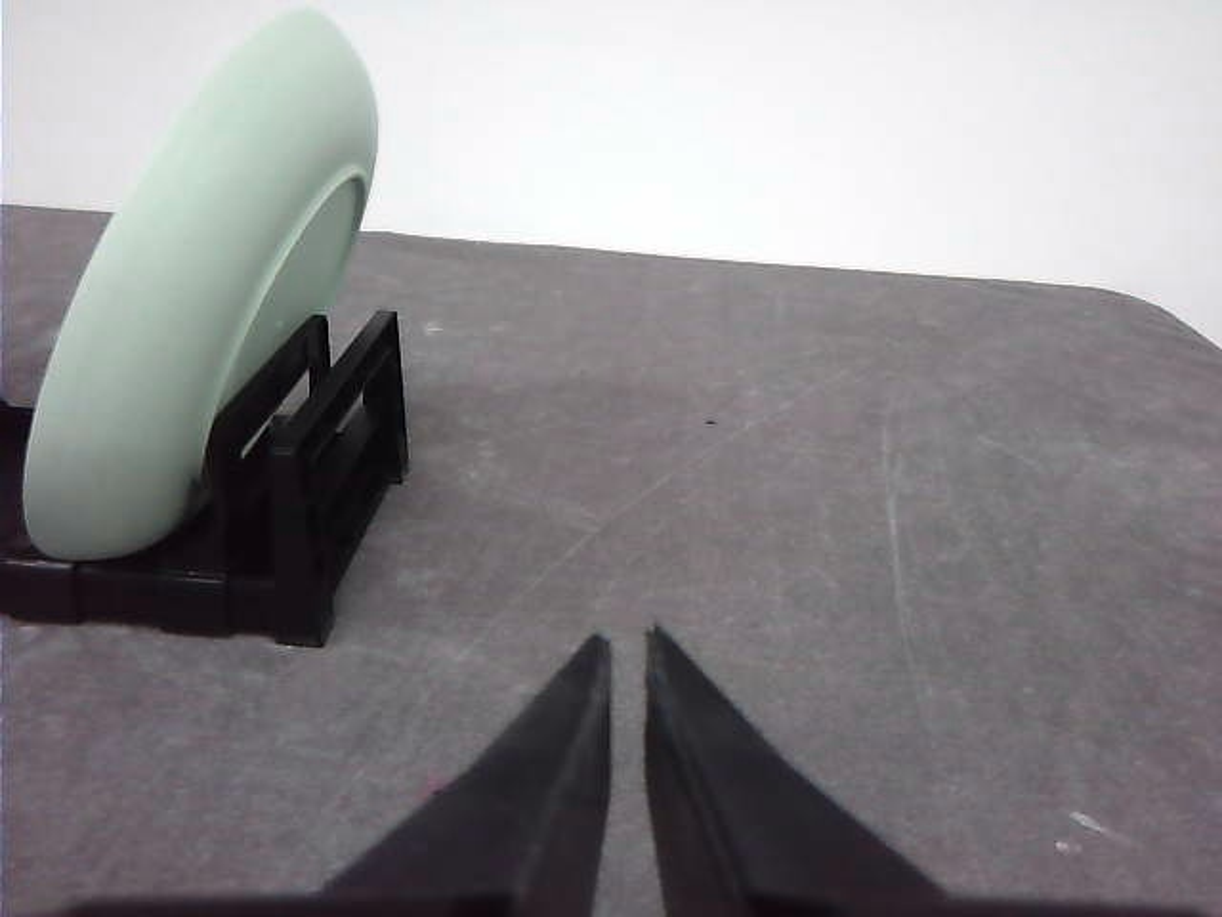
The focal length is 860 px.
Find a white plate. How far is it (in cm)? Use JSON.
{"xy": [226, 247], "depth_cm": 22.4}
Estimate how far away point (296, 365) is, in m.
0.316
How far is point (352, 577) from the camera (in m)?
0.330
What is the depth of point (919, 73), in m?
0.643
